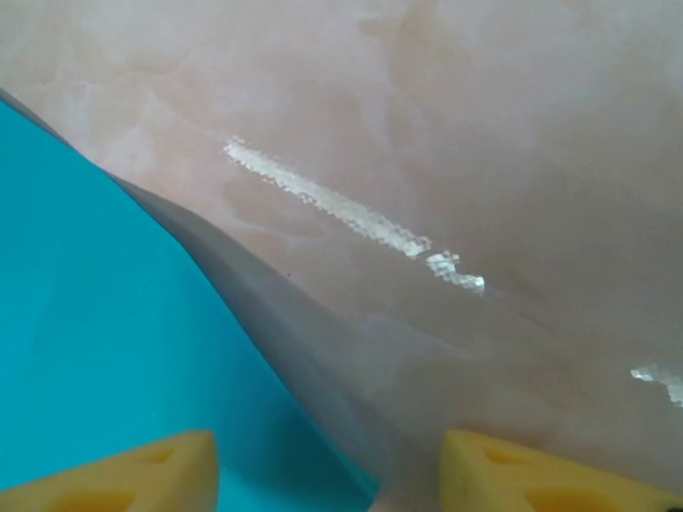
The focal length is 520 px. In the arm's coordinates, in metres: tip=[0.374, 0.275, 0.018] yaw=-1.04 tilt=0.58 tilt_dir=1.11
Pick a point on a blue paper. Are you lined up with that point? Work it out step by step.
Blue paper: at (70, 340)
Spot straight below the gripper: (346, 439)
Gap right in the image ≈ -0.070 m
Gap up in the image ≈ 0.017 m
Image right, in the arm's axes = (cos(yaw), sin(yaw)) = (cos(-1.04), sin(-1.04)) = (0.506, -0.862)
Image up, in the arm's axes = (-sin(yaw), cos(yaw)) = (0.862, 0.506)
Move = gap right · image right + gap up · image up = -0.070 · (0.506, -0.862) + 0.017 · (0.862, 0.506) = (-0.021, 0.069) m
Goal = tip + move = (0.374, 0.275) + (-0.021, 0.069) = (0.353, 0.344) m
Length of the move = √((-0.021)² + 0.069²) = 0.072 m
Lined up (within 0.02 m)? 0.072 ≥ 0.02, so no
